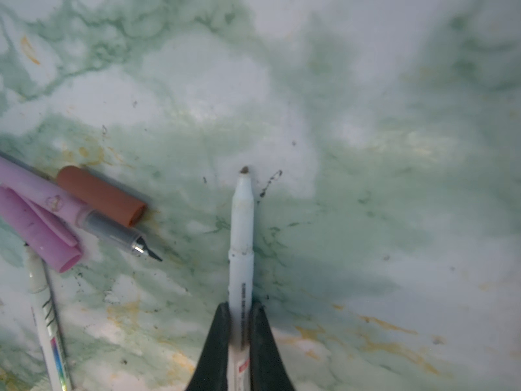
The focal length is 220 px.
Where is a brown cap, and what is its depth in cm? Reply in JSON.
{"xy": [119, 205], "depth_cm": 9.1}
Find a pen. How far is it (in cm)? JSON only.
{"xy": [32, 186], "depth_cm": 10.5}
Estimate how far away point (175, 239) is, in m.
0.099
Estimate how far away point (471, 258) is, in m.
0.067
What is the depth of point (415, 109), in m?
0.061
